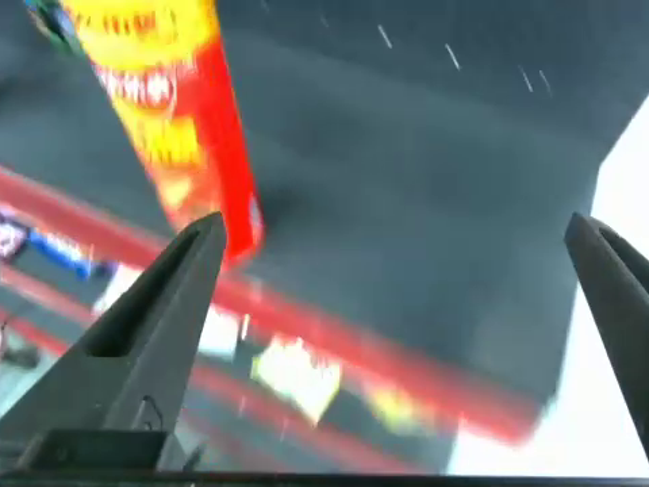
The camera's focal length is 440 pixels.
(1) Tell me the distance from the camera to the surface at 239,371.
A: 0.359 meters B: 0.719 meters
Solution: B
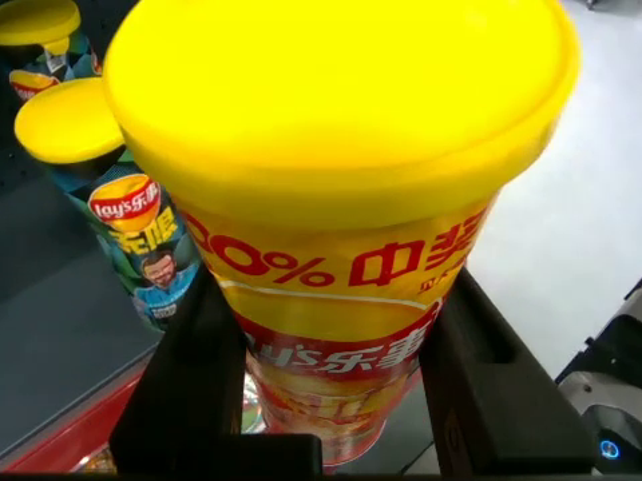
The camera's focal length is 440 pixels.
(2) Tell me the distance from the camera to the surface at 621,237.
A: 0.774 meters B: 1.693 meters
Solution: B
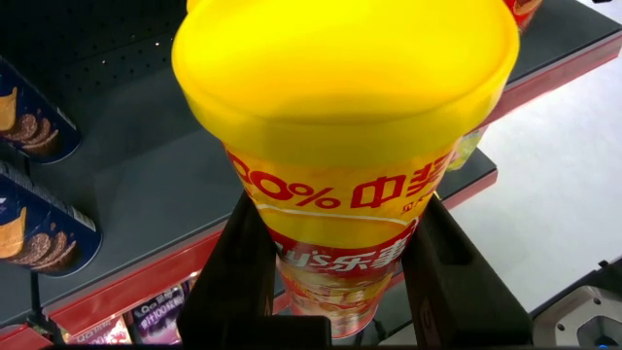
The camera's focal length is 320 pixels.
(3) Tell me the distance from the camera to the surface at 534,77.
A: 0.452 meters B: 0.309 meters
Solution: A
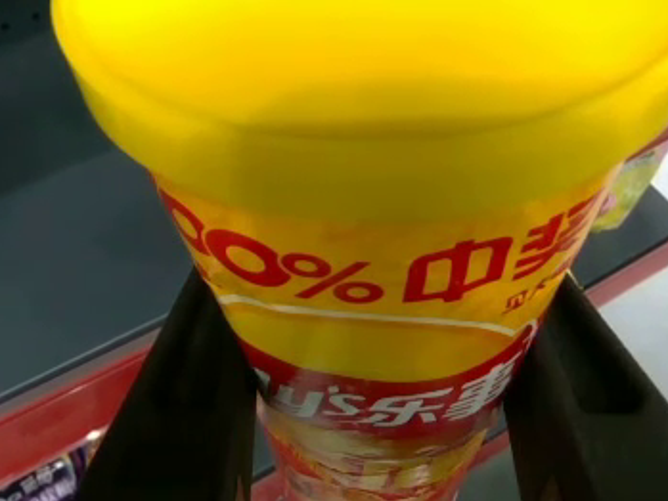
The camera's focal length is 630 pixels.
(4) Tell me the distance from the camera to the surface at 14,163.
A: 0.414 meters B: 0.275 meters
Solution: A
